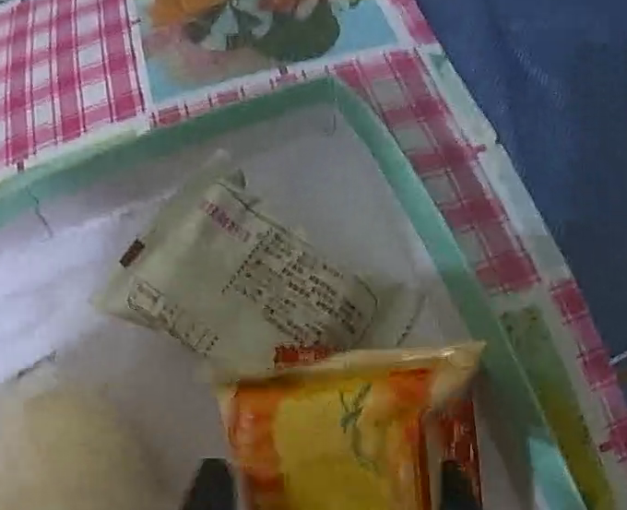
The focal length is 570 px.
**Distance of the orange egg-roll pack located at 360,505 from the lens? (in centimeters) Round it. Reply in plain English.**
The distance between the lens and the orange egg-roll pack located at 360,505 is 11 cm.

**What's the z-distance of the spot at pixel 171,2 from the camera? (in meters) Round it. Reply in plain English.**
The spot at pixel 171,2 is at a depth of 0.26 m.

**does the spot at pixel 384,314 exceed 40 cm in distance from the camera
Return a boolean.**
False

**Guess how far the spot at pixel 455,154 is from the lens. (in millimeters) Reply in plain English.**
The range from the camera to the spot at pixel 455,154 is 217 mm.

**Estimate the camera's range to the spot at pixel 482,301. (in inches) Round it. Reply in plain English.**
Relative to the camera, the spot at pixel 482,301 sits at a depth of 6 in.

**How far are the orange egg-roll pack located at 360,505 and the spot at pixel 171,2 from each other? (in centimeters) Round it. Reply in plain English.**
As the crow flies, the orange egg-roll pack located at 360,505 to the spot at pixel 171,2 is 25 cm.

